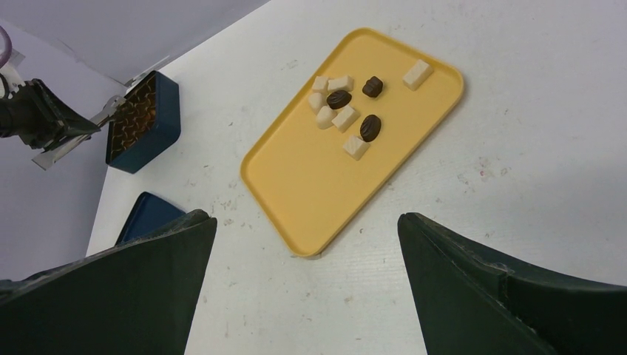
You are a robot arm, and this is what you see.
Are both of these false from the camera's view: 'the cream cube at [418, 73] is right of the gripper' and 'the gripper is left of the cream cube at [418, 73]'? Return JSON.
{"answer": "no"}

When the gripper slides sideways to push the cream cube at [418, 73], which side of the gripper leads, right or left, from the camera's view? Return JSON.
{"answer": "right"}

